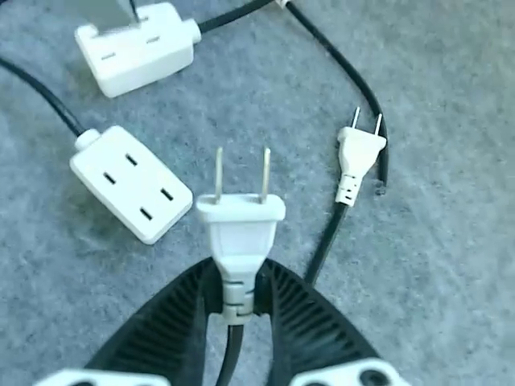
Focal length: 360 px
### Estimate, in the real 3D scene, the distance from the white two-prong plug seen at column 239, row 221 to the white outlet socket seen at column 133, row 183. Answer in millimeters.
73 millimeters.

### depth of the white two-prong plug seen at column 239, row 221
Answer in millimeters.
106 millimeters.

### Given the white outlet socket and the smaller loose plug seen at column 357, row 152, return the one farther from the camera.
The smaller loose plug.

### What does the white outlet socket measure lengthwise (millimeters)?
57 millimeters.

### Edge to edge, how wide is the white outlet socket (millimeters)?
30 millimeters.

